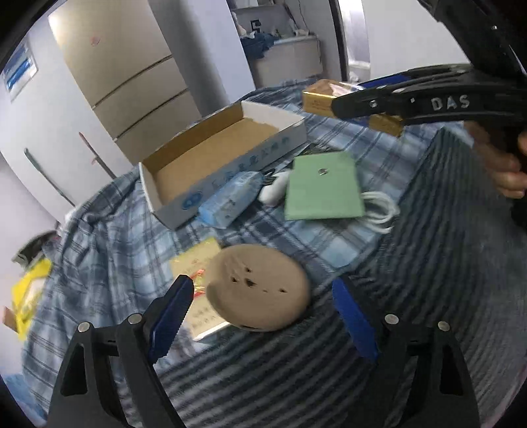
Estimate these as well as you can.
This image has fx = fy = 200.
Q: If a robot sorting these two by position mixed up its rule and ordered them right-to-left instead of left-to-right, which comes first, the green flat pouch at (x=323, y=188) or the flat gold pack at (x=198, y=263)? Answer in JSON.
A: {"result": "the green flat pouch"}
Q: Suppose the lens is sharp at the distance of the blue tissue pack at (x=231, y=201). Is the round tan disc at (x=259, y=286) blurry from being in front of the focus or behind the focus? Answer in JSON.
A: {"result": "in front of the focus"}
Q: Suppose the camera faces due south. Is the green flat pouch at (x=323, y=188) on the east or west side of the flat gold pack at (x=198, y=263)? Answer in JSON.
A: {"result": "west"}
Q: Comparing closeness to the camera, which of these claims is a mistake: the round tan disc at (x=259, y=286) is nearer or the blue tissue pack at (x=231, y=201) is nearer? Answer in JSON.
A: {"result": "the blue tissue pack is nearer"}
